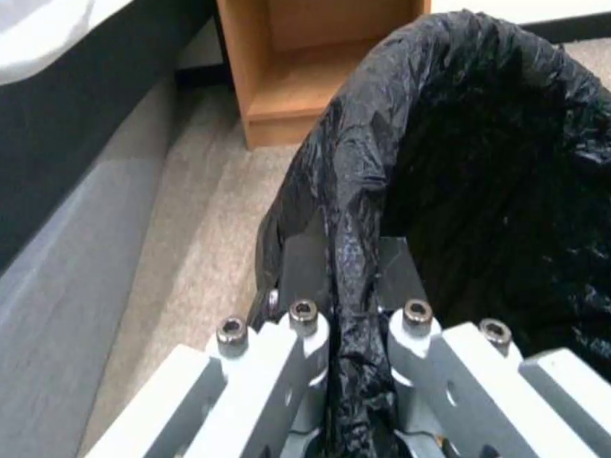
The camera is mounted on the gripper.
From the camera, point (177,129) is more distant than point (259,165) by 174 millimeters.
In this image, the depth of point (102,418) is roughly 456 millimeters.
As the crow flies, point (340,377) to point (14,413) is 405 millimeters.
